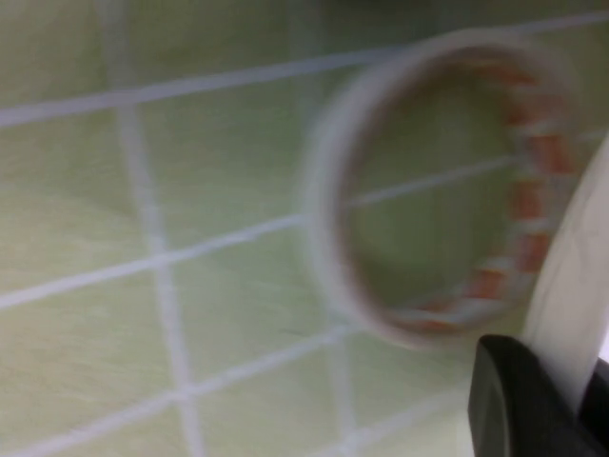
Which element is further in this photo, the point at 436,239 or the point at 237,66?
the point at 436,239

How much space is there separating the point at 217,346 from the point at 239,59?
9.6 cm

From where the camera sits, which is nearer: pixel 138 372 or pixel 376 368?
pixel 138 372

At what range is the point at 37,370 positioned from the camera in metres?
0.175

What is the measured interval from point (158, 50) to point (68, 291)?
7.7 centimetres

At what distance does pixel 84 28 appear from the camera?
161mm

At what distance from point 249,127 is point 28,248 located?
7.7cm

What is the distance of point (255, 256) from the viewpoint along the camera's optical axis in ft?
0.650

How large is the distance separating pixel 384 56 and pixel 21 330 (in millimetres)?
151

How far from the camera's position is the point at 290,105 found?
7.73 inches

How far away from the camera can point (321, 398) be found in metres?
0.220

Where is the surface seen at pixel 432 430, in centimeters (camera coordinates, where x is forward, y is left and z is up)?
(24.6, -5.6, -8.3)

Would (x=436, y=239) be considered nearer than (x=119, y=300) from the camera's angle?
No

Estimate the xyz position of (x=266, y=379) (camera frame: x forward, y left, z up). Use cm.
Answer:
(20.8, 1.2, -5.2)

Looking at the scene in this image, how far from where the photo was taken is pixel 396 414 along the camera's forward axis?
237 millimetres

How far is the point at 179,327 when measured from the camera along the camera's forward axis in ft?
0.622

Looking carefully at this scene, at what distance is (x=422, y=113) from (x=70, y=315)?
0.471ft

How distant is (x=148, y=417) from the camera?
19.2cm

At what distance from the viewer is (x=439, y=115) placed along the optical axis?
223 millimetres

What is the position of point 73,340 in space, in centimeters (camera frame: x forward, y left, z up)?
(17.7, 7.0, -3.2)

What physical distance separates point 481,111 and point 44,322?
177 mm
